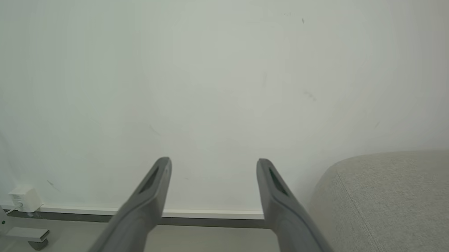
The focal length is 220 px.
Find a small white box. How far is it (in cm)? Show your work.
Location: (24, 195)
Edge pixels: (18, 186), (33, 212)
Size in the image = sqrt((33 - 18)^2 + (212 - 186)^2) = 30 px
True size: about 11.7 cm
Depth = focal length * true size / size in the image = 220 * 11.7 / 30 = 85.8 cm
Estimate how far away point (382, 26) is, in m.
0.426
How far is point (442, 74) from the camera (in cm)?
44.1
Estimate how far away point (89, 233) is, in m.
0.814
